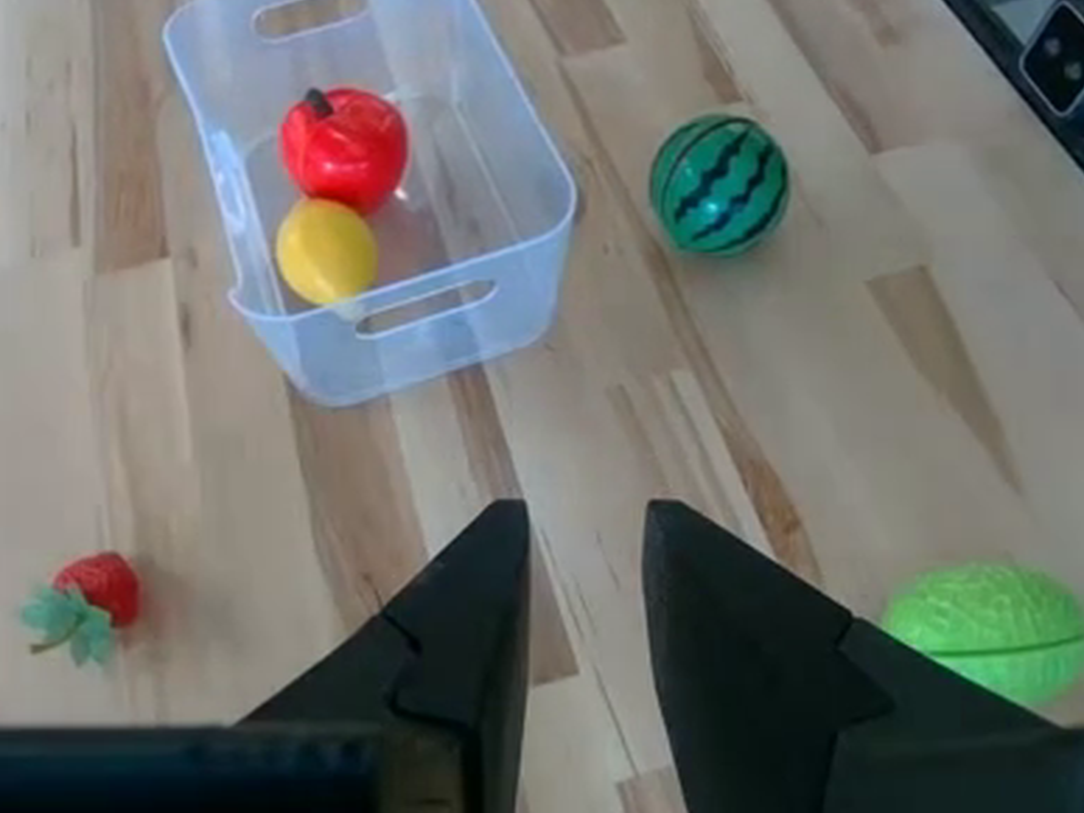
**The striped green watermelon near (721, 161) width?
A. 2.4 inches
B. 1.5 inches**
A.

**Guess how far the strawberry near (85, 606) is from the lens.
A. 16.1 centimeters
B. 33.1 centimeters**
B.

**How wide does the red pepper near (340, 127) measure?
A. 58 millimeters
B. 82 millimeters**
A.

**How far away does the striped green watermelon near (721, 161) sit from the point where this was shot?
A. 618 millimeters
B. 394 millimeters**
B.

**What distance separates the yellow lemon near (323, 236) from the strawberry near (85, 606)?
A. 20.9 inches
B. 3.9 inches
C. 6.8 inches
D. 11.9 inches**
C.

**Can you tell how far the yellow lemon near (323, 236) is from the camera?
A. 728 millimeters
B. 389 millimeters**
B.

